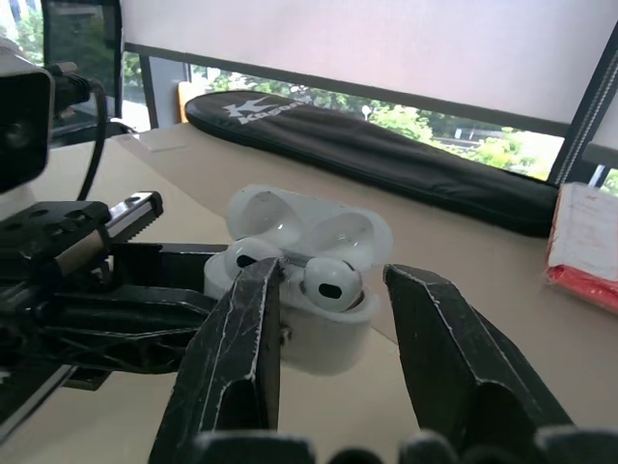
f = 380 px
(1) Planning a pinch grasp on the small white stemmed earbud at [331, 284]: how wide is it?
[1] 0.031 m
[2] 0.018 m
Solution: 2
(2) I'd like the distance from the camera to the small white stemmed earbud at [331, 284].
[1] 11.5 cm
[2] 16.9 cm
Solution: 1
